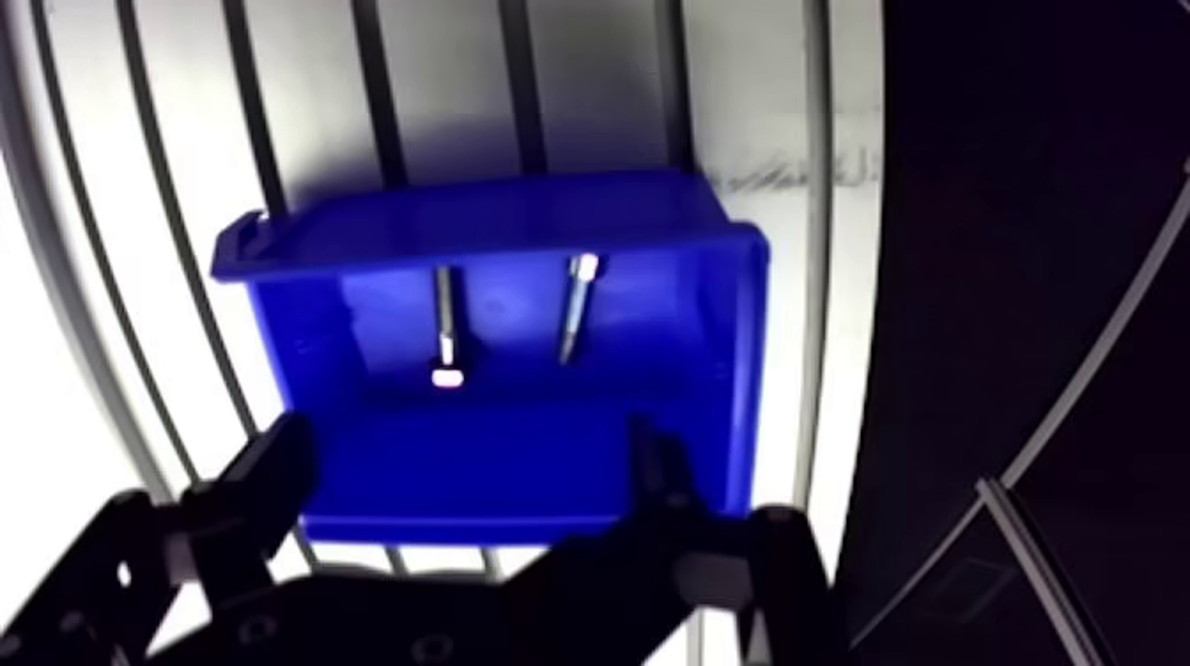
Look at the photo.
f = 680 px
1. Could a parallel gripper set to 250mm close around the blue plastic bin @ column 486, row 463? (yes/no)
yes
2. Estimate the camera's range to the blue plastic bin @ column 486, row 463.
~23.7cm
